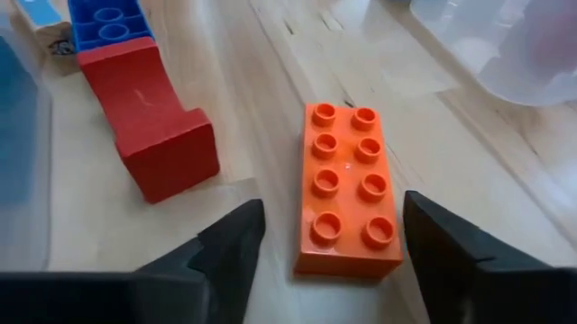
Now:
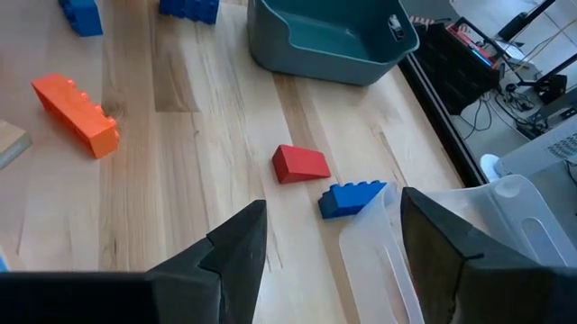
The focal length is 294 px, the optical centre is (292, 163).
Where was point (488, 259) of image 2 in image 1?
on the gripper
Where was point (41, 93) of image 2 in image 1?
out of view
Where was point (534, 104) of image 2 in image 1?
out of view
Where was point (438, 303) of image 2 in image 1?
on the gripper
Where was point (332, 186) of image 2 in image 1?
out of view
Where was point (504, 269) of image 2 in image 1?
on the gripper
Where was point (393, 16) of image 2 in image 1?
out of view
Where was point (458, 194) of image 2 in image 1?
out of view
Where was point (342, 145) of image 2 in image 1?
out of view
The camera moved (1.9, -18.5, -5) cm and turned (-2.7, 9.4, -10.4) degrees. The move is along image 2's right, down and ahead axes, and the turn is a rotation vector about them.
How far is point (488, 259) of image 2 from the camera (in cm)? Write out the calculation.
Match in image 1: it moves with the camera, so can't triangulate
Depth ≈ 6.5 cm
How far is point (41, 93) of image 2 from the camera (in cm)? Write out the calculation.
Match in image 1: out of view, so can't triangulate
Depth ≈ 21.5 cm
